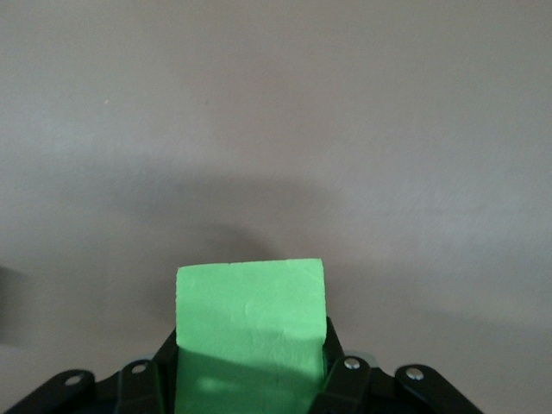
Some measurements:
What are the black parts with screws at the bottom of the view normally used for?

Gripping and holding objects

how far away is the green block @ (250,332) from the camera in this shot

0.118 meters

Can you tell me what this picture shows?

A bright green, block-like object sits between the black fingers of a gripper, in front of a plain greyish surface with soft shadows.

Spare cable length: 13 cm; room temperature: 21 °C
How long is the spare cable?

The spare cable is 13 cm long.

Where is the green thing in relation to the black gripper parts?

Between them

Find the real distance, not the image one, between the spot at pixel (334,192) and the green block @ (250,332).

0.141 meters

